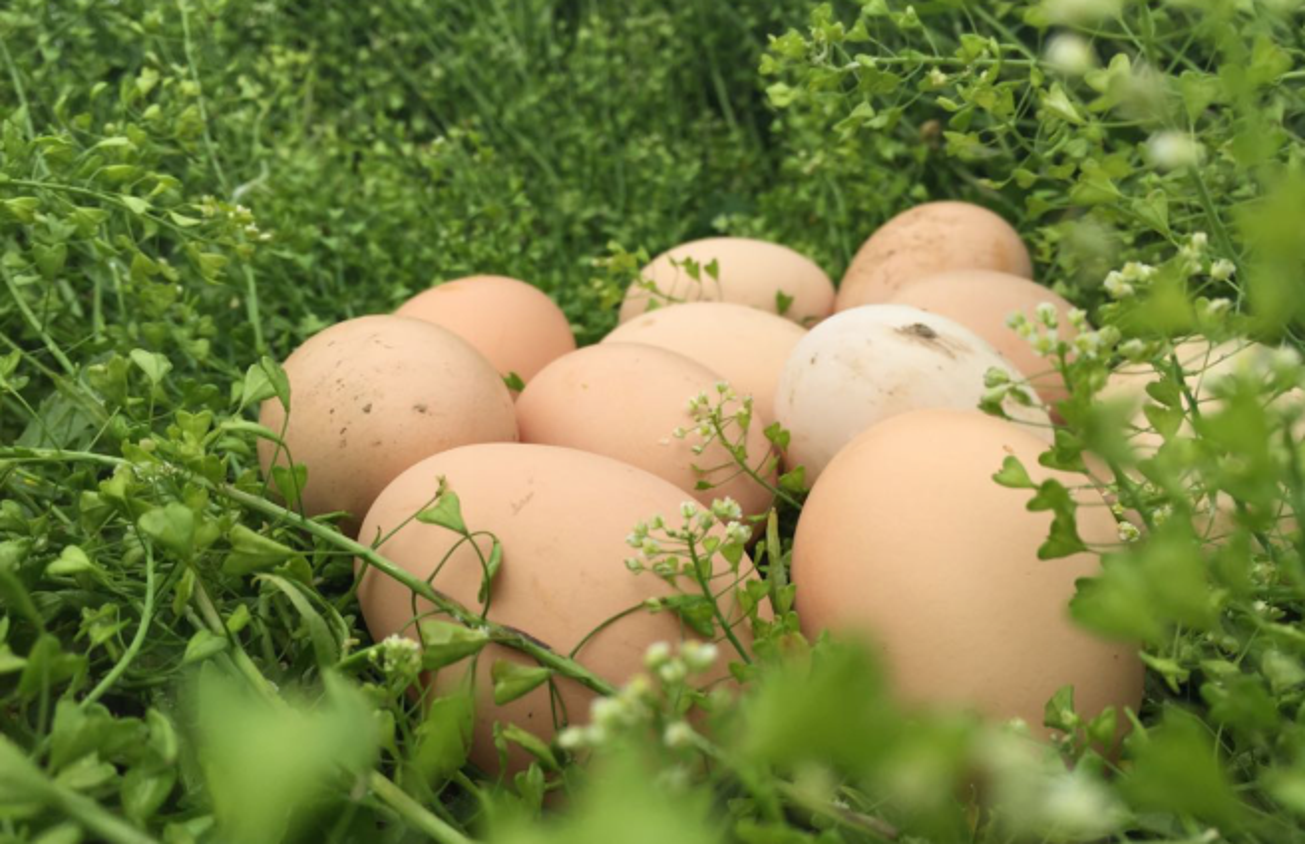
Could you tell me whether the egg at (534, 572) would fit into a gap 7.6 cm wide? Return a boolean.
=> True
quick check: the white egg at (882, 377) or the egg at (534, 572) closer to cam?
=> The egg.
